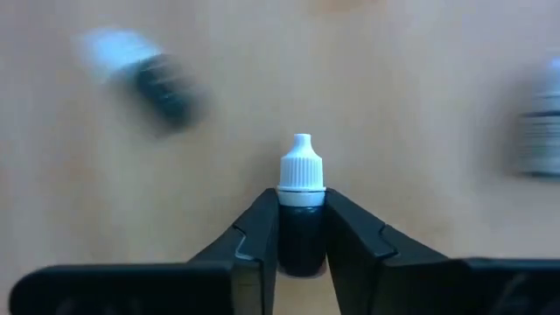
Input: How far is the surface at (x=442, y=153) from where the picture was taken? (Unit: inches)
Output: In camera coordinates, the surface at (x=442, y=153) has a depth of 4.1 in.
Input: Quick sanity check: the surface at (x=204, y=22) more than 6 in out from the camera? True or false?
Output: False.
Input: Work out how much farther the surface at (x=346, y=149) lies from the camera than the surface at (x=247, y=233) does. (Unit: inches)
Output: Subtracting the depth of the surface at (x=247, y=233) from that of the surface at (x=346, y=149) gives 1.3 in.
Input: What's the depth of the surface at (x=22, y=124) in this frame? (Unit: inches)
Output: The surface at (x=22, y=124) appears at a camera distance of 4.2 in.
Input: Looking at this photo, what's the depth of the surface at (x=374, y=135)? (Unit: inches)
Output: The surface at (x=374, y=135) appears at a camera distance of 4.1 in.
